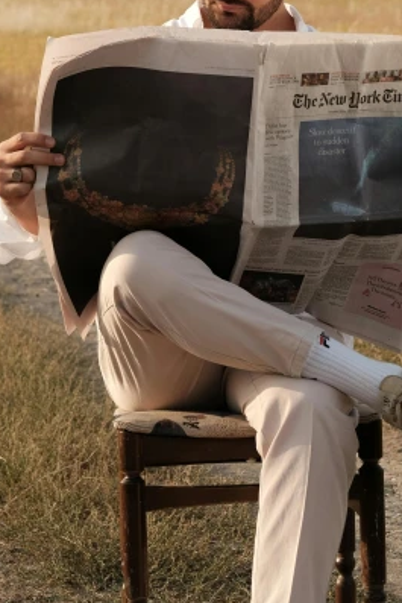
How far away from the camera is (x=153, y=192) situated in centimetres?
279

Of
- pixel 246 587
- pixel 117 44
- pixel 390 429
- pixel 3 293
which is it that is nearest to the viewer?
pixel 117 44

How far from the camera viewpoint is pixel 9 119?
1242cm

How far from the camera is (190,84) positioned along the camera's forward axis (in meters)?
2.76

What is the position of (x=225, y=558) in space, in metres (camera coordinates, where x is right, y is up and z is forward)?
(0.06, -0.66, 3.63)

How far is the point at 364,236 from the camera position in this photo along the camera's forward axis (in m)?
2.90

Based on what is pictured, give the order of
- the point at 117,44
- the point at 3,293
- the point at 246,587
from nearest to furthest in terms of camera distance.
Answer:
the point at 117,44, the point at 246,587, the point at 3,293

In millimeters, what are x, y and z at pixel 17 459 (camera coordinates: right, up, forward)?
(-537, -460, 4097)

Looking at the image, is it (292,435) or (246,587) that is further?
(246,587)

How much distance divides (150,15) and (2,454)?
16402 millimetres

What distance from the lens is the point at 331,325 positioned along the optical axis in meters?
3.11

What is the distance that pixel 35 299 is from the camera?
22.5ft

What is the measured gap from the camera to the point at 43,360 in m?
5.32

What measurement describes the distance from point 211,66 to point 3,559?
1.58 metres

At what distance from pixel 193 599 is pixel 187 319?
0.96m

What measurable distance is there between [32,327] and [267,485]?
3346mm

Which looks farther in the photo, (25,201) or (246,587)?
(246,587)

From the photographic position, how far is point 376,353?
551 cm

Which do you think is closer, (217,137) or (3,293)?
(217,137)

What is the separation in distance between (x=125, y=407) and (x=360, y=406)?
1.74 feet

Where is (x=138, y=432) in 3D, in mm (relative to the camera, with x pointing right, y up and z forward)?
(-129, -270, 2894)

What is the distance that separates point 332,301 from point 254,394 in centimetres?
36

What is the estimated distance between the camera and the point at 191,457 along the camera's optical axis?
2.90 m
